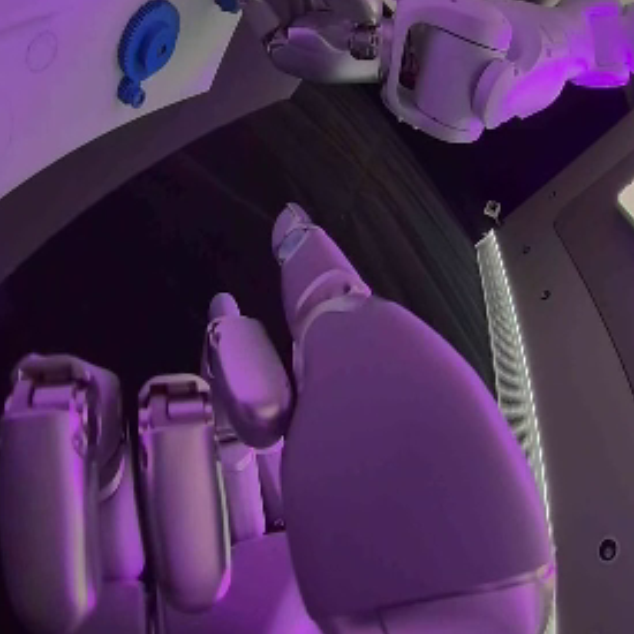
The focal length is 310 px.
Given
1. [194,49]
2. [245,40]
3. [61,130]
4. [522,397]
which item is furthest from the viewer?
[522,397]

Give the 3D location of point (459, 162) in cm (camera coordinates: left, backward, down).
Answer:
(-128.6, -254.2, -113.6)

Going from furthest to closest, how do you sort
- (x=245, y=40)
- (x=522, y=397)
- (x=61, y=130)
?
(x=522, y=397) > (x=245, y=40) > (x=61, y=130)

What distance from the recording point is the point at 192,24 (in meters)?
0.242

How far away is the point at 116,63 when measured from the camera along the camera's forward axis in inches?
7.58

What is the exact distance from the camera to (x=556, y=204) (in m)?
2.136

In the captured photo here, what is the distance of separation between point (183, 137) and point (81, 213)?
0.601 feet

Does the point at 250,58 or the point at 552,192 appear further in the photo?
the point at 552,192

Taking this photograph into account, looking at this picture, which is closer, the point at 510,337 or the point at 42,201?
the point at 42,201

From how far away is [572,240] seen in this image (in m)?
1.777

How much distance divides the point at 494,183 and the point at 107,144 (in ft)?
10.063

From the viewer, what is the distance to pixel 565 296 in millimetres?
1592

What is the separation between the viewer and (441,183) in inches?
103.91

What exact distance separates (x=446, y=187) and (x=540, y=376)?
1.700m

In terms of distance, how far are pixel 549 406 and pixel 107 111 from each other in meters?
1.817

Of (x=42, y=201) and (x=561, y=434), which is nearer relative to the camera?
(x=42, y=201)

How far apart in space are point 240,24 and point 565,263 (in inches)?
89.67

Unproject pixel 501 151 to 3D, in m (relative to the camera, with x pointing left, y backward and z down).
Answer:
(-1.671, -2.425, -1.239)

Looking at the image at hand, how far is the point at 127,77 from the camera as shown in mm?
211

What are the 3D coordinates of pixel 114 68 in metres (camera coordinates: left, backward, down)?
(0.163, -0.194, -0.167)

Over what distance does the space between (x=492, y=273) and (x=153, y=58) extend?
2693 millimetres

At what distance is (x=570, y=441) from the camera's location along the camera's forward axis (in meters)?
1.106

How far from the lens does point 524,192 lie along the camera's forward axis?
250.5cm
